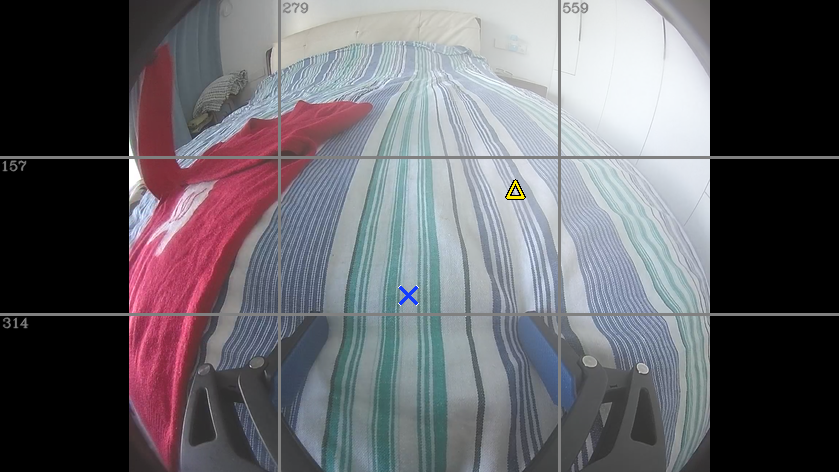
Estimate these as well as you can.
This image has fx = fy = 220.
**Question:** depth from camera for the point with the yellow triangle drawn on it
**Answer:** ~14.2 cm

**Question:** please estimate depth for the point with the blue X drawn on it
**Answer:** ~9.6 cm

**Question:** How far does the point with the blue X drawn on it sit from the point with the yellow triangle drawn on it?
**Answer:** ~10.4 cm

